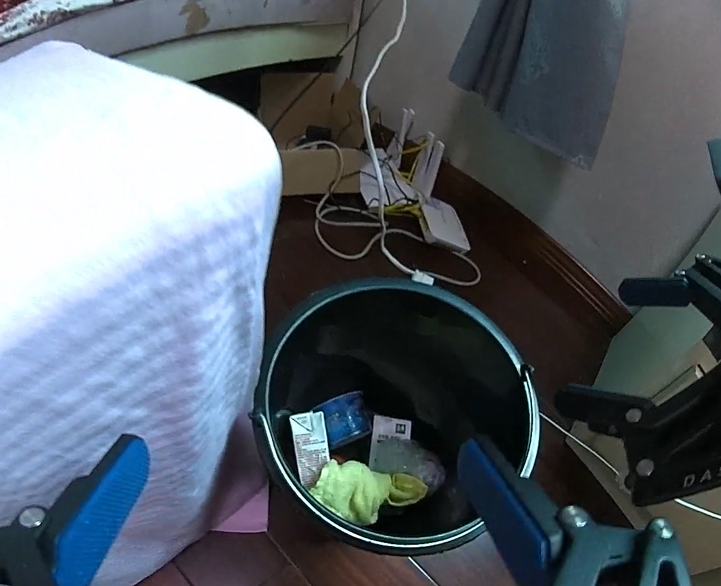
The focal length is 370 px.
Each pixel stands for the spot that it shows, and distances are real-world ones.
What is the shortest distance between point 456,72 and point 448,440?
60.5 cm

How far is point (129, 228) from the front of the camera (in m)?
0.084

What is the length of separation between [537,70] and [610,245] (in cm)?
41.2

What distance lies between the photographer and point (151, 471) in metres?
0.155

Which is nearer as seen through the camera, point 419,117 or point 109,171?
point 109,171

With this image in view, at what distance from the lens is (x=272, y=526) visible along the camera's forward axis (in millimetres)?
390

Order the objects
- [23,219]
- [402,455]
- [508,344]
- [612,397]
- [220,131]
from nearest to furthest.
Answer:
[23,219] < [220,131] < [612,397] < [508,344] < [402,455]

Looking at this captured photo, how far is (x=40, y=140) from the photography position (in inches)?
3.82

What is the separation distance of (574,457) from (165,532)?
637 mm

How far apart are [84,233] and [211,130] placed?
0.169 feet

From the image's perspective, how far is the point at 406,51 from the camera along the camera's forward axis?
2.588ft

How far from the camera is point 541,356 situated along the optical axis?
66.2 centimetres

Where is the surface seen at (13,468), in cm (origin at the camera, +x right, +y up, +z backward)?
(-12.3, -6.1, -7.7)

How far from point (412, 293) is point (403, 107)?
2.425 ft

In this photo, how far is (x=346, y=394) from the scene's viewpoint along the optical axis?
1.466 ft

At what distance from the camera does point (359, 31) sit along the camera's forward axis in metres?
0.825

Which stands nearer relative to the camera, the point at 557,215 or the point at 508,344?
the point at 508,344

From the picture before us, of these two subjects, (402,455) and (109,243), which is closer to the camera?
(109,243)

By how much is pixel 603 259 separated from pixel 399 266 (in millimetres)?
481

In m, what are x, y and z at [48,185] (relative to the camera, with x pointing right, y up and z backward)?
(-0.092, 0.037, -0.080)

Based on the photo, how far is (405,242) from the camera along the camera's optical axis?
0.769 metres

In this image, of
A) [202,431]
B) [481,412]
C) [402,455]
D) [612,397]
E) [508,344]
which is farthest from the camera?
[402,455]

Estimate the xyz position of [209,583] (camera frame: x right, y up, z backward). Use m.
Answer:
(-0.171, -0.352, -0.321)
